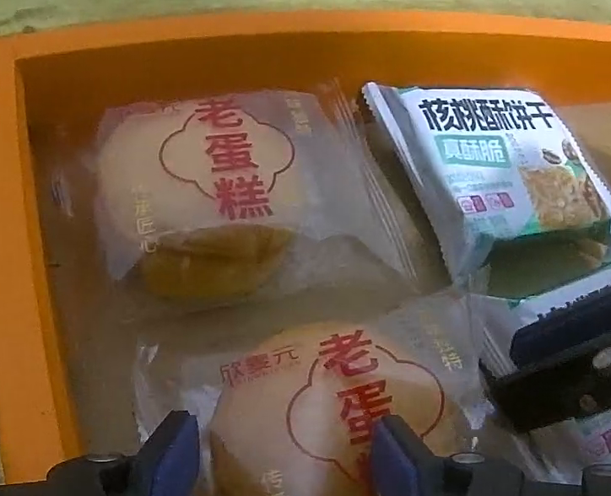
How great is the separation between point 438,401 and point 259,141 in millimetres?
99

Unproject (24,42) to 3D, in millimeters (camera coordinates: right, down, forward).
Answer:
(-100, -75, 204)

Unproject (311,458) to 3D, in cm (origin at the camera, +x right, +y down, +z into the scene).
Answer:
(0.2, 4.6, 13.3)

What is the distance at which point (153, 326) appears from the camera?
0.19 meters

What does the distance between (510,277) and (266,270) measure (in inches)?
3.58

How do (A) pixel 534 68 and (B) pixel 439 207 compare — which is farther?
(A) pixel 534 68

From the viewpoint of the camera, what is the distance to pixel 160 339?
0.622 feet

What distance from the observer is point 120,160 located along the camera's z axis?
0.19 metres

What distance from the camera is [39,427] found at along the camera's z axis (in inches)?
5.26

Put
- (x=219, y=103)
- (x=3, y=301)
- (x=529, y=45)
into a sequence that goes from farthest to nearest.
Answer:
(x=529, y=45), (x=219, y=103), (x=3, y=301)

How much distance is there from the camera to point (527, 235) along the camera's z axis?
0.22m

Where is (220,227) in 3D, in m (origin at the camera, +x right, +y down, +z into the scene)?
(-0.024, -0.006, 0.180)

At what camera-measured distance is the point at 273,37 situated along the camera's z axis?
0.23 meters

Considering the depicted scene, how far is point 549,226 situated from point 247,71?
0.13 meters

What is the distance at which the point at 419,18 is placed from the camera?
0.818 feet

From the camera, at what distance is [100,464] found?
0.10m

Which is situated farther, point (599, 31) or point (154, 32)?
point (599, 31)

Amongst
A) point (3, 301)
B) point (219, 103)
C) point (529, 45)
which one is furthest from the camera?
point (529, 45)

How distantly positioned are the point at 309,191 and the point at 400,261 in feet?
0.14

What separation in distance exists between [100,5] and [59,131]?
0.397ft

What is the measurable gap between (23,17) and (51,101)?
114 mm

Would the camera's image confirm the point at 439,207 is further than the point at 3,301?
Yes

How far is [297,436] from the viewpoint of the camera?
0.14 metres
